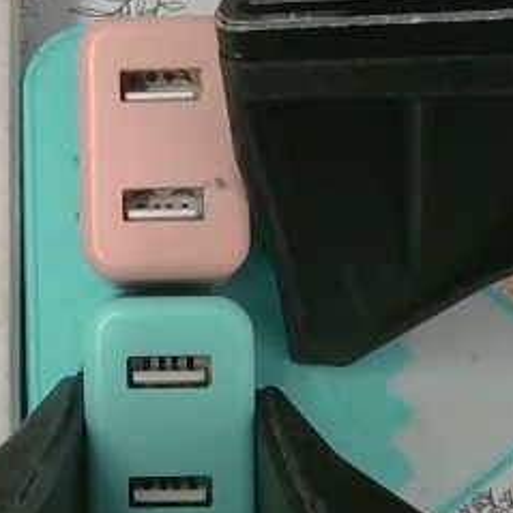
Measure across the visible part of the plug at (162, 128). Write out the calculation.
Actual size ≈ 3.9 cm
Endpoints: (160, 20), (166, 281)
Size in the image = √((166 − 160)² + (281 − 20)²) = 261 px
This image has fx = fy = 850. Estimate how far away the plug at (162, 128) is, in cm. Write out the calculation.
Depth = focal length × actual size ÷ size in the image = 850 × 3.9 ÷ 261 = 12.7 cm
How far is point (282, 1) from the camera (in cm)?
10.3
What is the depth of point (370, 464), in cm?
17.3
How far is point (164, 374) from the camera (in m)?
0.126
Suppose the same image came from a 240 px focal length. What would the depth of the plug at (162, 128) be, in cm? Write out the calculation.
Depth = focal length × actual size ÷ size in the image = 240 × 3.9 ÷ 261 = 3.6 cm
